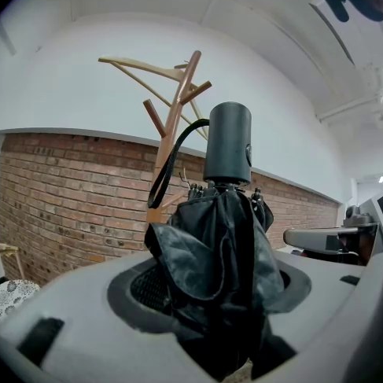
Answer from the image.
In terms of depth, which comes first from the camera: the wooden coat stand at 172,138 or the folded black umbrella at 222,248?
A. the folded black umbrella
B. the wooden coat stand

A. the folded black umbrella

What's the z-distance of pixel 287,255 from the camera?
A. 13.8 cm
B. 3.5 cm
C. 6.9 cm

C. 6.9 cm

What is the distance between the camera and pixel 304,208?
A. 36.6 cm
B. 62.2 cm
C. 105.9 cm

C. 105.9 cm

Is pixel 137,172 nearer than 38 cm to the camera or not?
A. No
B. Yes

A. No

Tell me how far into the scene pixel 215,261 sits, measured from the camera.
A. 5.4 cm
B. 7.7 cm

B. 7.7 cm

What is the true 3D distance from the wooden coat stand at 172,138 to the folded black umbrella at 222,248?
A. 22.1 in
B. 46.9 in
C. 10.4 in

C. 10.4 in

